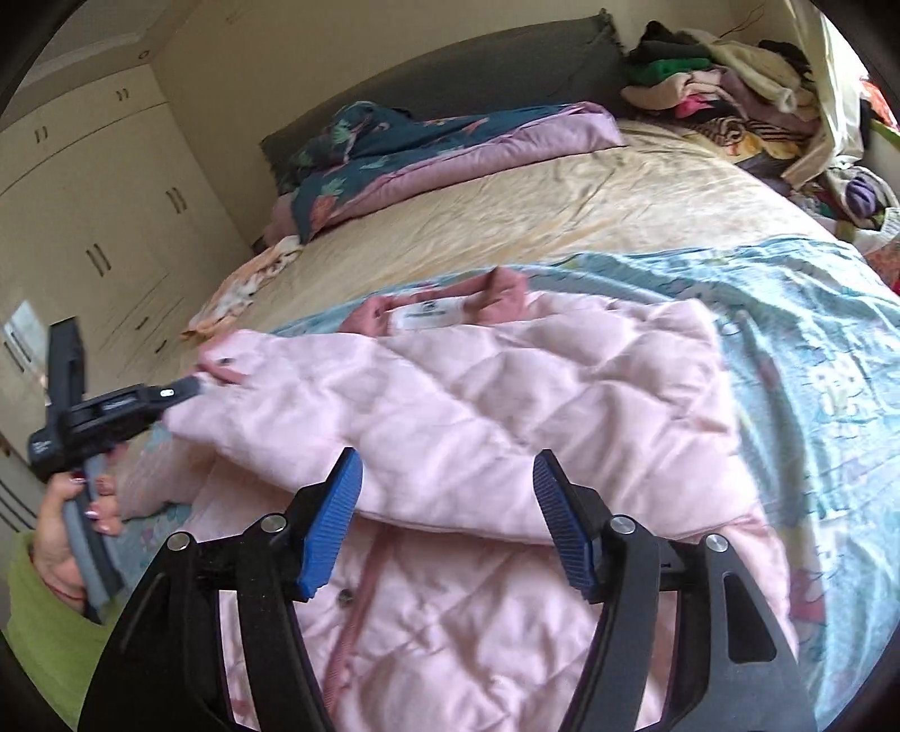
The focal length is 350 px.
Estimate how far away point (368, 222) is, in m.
1.016
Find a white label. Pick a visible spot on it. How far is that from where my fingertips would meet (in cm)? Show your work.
Where the fingertips would meet: at (451, 464), depth ≈ 12.9 cm
White label: at (432, 313), depth ≈ 39.5 cm
Ahead = object depth - fingertip depth = 39.5 - 12.9 = 26.6 cm
Right of the fingertips ≈ -1.9 cm
Down from the fingertips ≈ -10.0 cm
Straight-line distance = √(ahead² + right² + down²) = √(26.6² + (-1.9)² + (-10.0)²) = 28.5 cm
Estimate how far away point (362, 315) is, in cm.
41.8
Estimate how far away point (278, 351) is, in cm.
29.6
